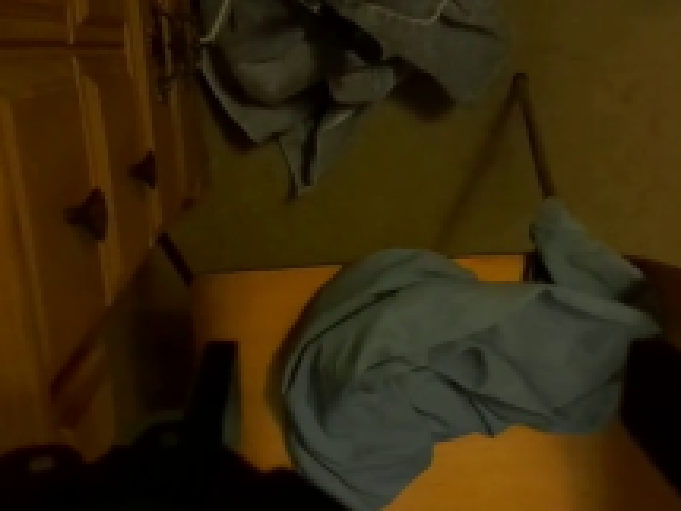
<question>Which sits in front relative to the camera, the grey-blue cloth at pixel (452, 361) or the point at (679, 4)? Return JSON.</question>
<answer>{"answer": "grey-blue cloth at pixel (452, 361)"}</answer>
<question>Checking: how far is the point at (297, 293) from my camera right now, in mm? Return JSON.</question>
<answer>{"answer_mm": 681}</answer>
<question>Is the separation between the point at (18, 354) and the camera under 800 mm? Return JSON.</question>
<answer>{"answer": true}</answer>
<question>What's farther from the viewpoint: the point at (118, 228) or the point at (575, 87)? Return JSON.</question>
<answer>{"answer": "point at (575, 87)"}</answer>
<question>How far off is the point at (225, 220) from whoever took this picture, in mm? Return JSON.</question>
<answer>{"answer_mm": 1067}</answer>
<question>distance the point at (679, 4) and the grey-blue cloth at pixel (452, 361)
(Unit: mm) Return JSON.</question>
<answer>{"answer_mm": 646}</answer>
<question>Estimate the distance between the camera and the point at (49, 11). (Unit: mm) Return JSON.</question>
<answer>{"answer_mm": 402}</answer>
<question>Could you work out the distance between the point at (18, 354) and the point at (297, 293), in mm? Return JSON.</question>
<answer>{"answer_mm": 367}</answer>
